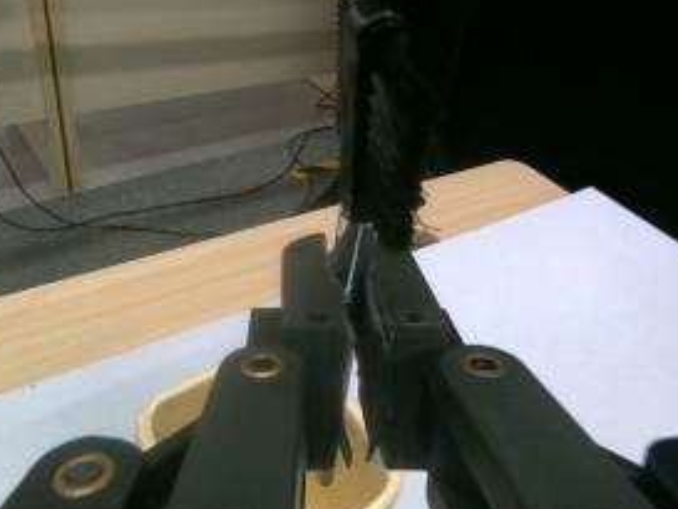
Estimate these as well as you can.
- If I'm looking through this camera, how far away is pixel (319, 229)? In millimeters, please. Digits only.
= 508
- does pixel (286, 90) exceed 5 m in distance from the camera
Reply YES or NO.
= NO
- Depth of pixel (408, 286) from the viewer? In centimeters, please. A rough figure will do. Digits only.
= 9
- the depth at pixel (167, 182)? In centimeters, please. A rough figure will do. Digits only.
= 157
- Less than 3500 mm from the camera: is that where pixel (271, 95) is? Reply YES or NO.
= YES
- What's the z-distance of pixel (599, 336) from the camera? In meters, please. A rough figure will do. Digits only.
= 0.45
